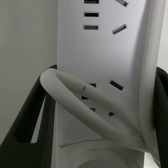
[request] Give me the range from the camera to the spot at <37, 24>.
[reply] about 16.8 centimeters
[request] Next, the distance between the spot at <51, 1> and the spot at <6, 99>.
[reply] about 8.0 centimeters
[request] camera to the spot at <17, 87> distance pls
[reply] about 16.7 centimeters
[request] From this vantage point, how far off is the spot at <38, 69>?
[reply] about 16.8 centimeters
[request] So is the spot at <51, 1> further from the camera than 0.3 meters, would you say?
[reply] no
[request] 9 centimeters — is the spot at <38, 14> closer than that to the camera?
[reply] no
